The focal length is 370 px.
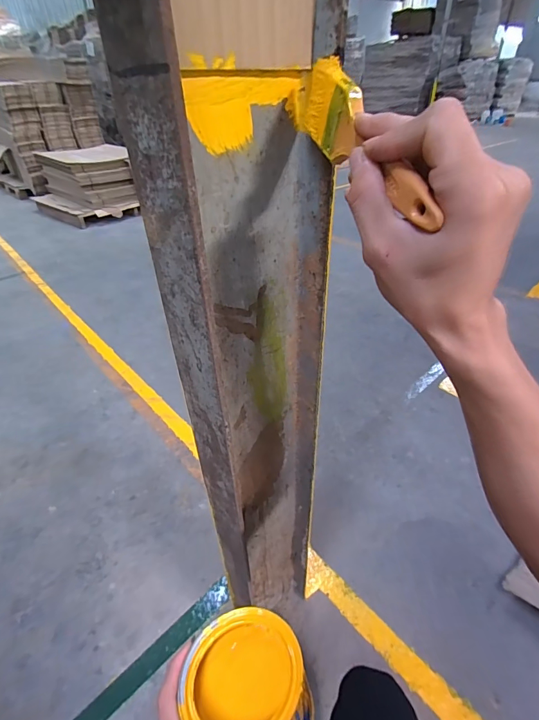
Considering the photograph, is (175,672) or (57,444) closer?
(175,672)

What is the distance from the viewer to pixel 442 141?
0.167 meters

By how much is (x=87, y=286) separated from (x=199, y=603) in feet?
7.432

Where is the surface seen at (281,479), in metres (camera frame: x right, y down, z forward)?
(0.019, 0.191, 0.586)

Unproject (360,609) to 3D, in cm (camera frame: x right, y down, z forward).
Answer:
(22.0, 60.1, 88.2)

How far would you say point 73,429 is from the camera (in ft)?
4.632

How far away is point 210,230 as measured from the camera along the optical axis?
294 mm

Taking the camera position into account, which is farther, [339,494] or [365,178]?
[339,494]

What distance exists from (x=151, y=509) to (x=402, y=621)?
736 millimetres

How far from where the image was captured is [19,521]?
109.1 centimetres

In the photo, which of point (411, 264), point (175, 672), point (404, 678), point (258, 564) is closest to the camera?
point (411, 264)

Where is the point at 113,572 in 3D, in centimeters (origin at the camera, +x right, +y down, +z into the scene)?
(-41.4, 56.2, 96.9)

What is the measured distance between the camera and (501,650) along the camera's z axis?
793 mm

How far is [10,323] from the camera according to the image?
81.60 inches

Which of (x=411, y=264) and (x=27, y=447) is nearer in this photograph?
(x=411, y=264)

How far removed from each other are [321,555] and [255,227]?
932 mm

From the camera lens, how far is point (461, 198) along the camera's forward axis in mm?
167

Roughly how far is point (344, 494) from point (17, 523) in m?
0.984

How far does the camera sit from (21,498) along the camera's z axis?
1150 mm

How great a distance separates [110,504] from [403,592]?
0.860 metres

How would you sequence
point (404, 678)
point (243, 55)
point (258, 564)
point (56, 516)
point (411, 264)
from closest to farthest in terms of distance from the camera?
point (411, 264) → point (243, 55) → point (258, 564) → point (404, 678) → point (56, 516)

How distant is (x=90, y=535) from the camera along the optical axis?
1051mm

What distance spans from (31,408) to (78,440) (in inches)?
11.72
